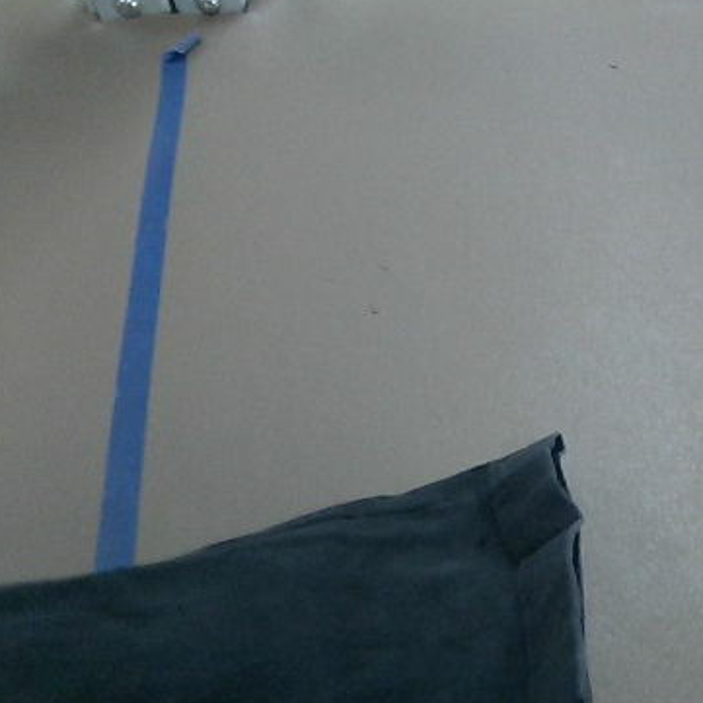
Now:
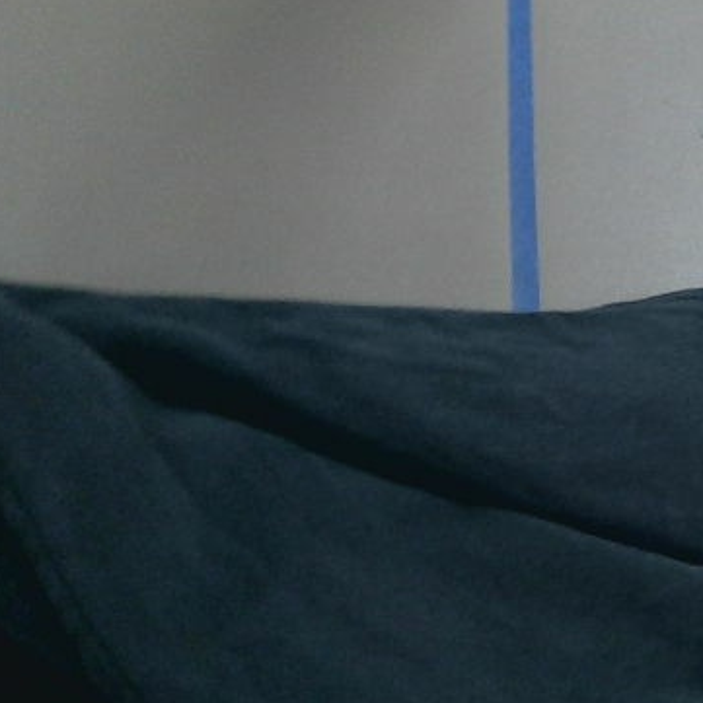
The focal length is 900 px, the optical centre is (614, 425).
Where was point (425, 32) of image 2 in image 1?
[28, 239]
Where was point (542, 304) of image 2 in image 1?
[136, 555]
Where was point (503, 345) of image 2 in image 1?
[45, 630]
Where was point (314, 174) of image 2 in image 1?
out of view
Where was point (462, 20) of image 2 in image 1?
[79, 220]
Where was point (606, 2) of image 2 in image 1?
[261, 180]
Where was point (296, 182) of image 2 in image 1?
out of view
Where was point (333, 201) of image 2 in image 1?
out of view
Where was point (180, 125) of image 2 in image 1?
out of view
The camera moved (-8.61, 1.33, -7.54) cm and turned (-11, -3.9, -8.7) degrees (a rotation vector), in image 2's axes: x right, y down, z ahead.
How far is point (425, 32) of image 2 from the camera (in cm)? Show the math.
Same point in image 1: (28, 239)
Lens distortion: small
Corrected for the turn = (28, 239) rotated by (11, 3.9, 8.7) degrees = (123, -26)
Parallax in x = 123 - 425 = -302 px
Pixels from centre = 123 - 614 = -491 px
Depth = (focal length * move right - pixels from centre * move ahead) / parallax = (900 * (-8.61) - (-491) * (-7.54)) / (-302) = (-7749 - 3702.14) / (-302) = -11451.14 / (-302) = 37.9 cm
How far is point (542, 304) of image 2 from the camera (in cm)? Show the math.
Same point in image 1: (136, 555)
Lens distortion: small
Corrected for the turn = (136, 555) rotated by (11, 3.9, 8.7) degrees = (212, 314)
Parallax in x = 212 - 542 = -330 px
Pixels from centre = 212 - 614 = -402 px
Depth = (focal length * move right - pixels from centre * move ahead) / parallax = (900 * (-8.61) - (-402) * (-7.54)) / (-330) = (-7749 - 3031.08) / (-330) = -10780.08 / (-330) = 32.7 cm
